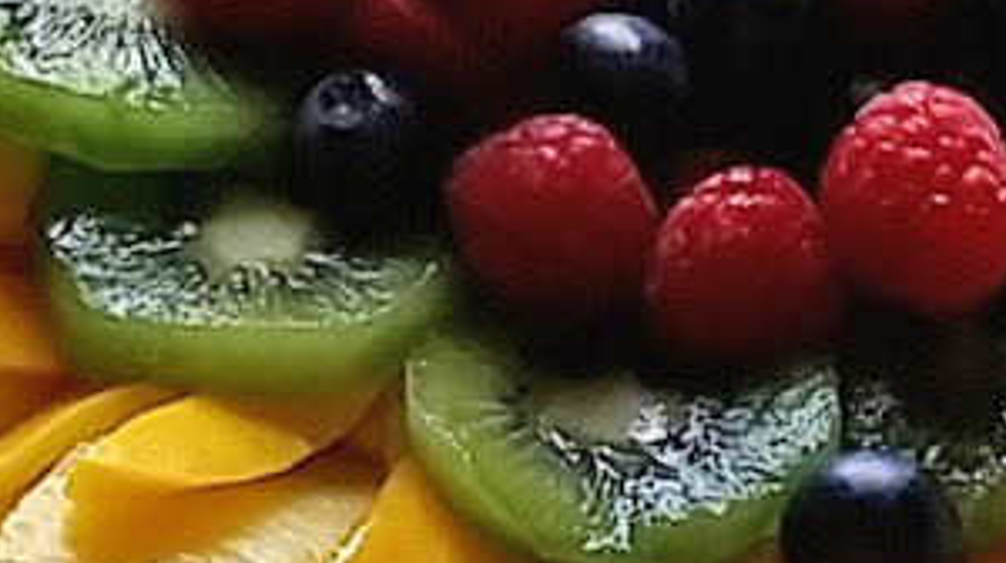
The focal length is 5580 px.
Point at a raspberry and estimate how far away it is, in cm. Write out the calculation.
Location: (923, 199)
Edges: (890, 92), (960, 309)
Size in pixels = √((960 − 890)² + (309 − 92)²) = 228 px
True size ≈ 2.4 cm
Depth = focal length × true size / size in pixels = 5580 × 2.4 / 228 = 58.7 cm
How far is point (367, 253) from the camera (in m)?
0.59
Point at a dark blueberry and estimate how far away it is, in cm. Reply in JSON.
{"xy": [873, 541], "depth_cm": 55.4}
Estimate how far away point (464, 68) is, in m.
0.60
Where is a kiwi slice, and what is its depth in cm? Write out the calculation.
Location: (615, 457)
Edges: (407, 433), (799, 477)
Size in pixels = √((799 − 407)² + (477 − 433)²) = 394 px
True size ≈ 4.0 cm
Depth = focal length × true size / size in pixels = 5580 × 4.0 / 394 = 56.6 cm
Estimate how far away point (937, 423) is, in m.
0.58
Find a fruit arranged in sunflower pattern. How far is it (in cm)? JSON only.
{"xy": [729, 55], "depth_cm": 59.5}
